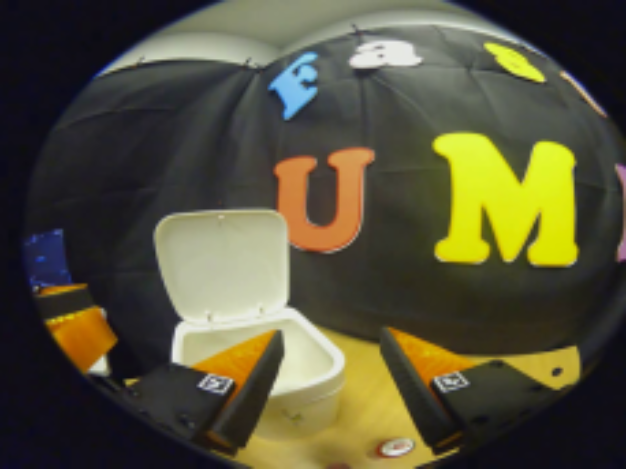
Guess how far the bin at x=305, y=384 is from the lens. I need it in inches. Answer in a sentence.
The depth at the bin at x=305, y=384 is 6.4 inches.
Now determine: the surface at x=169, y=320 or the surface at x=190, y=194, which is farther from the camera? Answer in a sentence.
Between the surface at x=169, y=320 and the surface at x=190, y=194, the greater distance from the camera belongs to the surface at x=190, y=194.
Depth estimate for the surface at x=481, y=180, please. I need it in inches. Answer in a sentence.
The picture puts the surface at x=481, y=180 at a depth of 13.1 inches.
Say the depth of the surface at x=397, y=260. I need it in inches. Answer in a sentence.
The estimated depth of the surface at x=397, y=260 from the camera is 18.7 inches.
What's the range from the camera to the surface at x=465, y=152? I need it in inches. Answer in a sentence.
Measured from the camera, the surface at x=465, y=152 is 13.5 inches away.
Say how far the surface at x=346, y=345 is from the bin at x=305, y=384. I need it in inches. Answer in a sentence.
The vector from the surface at x=346, y=345 to the bin at x=305, y=384 has a length of 20.9 inches.
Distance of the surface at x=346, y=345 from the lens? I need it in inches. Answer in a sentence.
Relative to the camera, the surface at x=346, y=345 sits at a depth of 24.1 inches.
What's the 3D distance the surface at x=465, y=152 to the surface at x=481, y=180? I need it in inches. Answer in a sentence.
The segment joining the surface at x=465, y=152 and the surface at x=481, y=180 has a length of 3.2 inches.
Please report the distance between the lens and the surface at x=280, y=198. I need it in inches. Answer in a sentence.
The surface at x=280, y=198 is at a depth of 27.4 inches.
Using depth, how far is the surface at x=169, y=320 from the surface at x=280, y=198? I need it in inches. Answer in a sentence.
The 3D distance between the surface at x=169, y=320 and the surface at x=280, y=198 comes to 24.5 inches.
